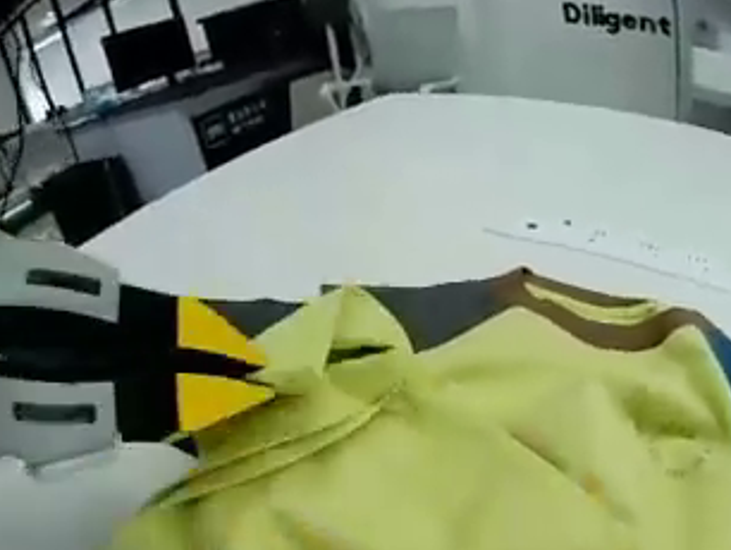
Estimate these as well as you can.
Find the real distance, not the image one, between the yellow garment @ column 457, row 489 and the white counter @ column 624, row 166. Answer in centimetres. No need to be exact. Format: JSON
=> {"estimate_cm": 50}
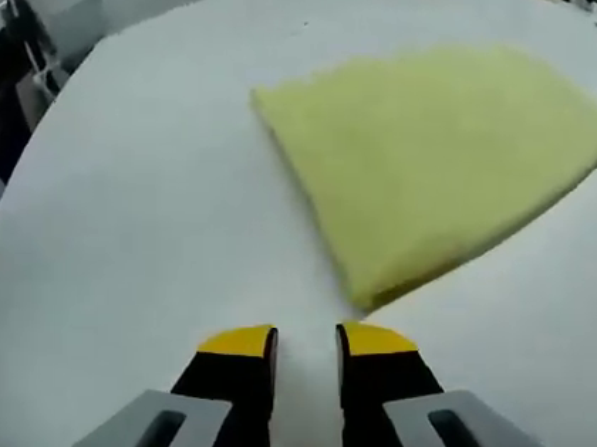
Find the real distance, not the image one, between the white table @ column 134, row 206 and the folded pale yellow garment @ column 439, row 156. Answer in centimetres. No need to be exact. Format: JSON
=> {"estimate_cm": 22}
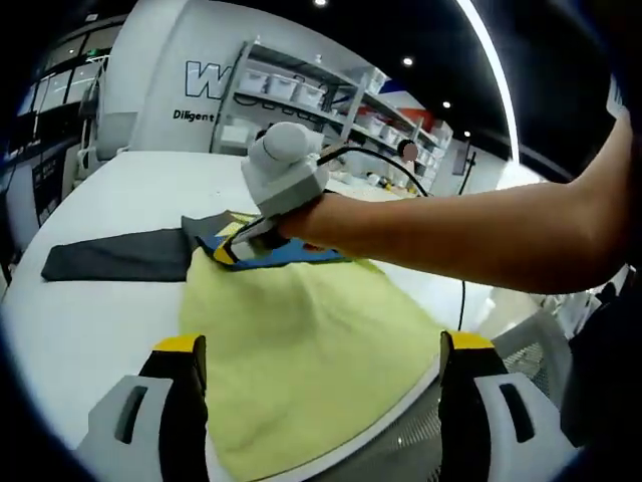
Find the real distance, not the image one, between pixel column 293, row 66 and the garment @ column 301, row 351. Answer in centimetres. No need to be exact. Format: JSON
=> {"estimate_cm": 287}
